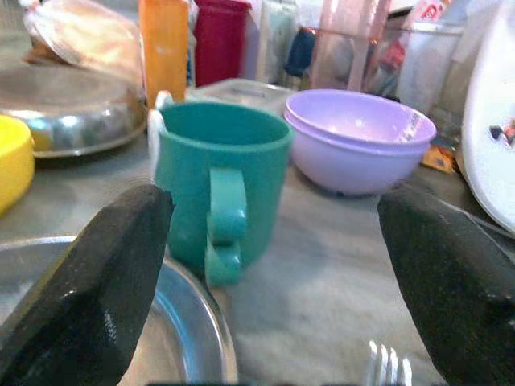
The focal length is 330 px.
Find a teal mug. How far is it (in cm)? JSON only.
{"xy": [219, 192], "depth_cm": 14.2}
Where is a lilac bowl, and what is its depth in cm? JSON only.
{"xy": [358, 139], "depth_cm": 26.0}
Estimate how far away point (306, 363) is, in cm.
16.3
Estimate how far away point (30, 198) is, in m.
0.257
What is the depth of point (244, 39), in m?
0.556
